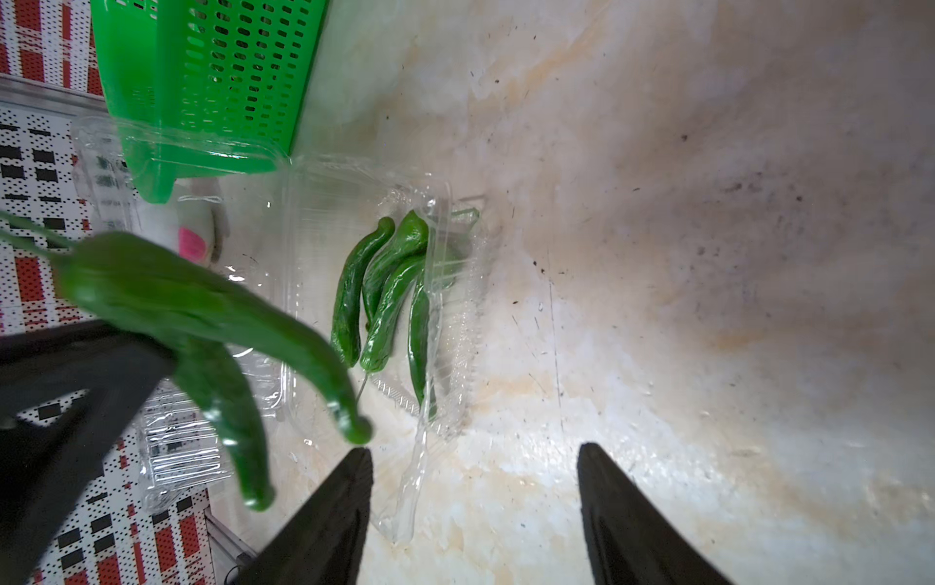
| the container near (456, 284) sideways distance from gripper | Left: 0.4 in |
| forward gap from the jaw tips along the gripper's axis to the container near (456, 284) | 4.6 in |
